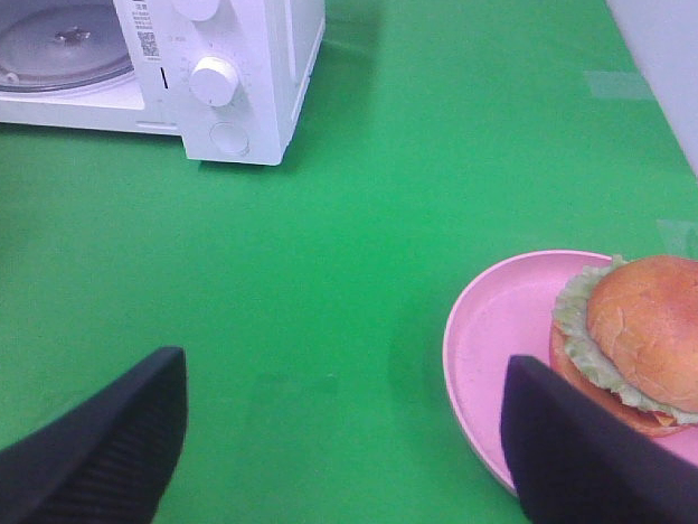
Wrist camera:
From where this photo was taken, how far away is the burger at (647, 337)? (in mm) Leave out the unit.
330
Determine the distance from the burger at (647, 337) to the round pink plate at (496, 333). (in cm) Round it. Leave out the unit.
11
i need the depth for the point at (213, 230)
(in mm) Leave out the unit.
496
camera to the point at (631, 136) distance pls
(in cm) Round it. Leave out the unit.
59
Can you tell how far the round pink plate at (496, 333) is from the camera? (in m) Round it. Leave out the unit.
0.42
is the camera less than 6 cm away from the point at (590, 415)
Nope.
